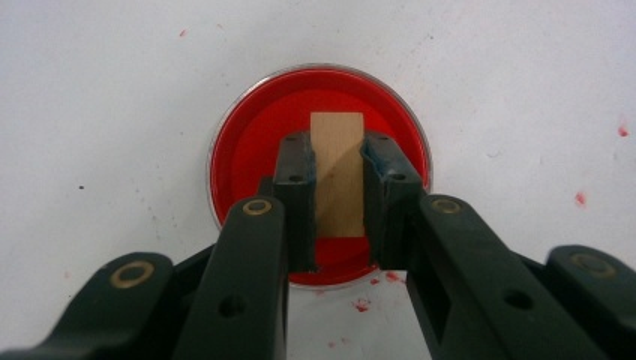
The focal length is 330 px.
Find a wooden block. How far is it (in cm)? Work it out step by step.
Location: (336, 126)
Opposite edges: (337, 113), (337, 236)
Size in the image = 236 − 113 = 123 px
Physical size ≈ 3.9 cm
Depth = focal length × physical size / size in the image = 330 × 3.9 / 123 = 10.5 cm
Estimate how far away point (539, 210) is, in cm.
12.2
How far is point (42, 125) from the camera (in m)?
0.136
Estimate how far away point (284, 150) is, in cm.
9.6
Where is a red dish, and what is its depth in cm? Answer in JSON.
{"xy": [305, 90], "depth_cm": 11.7}
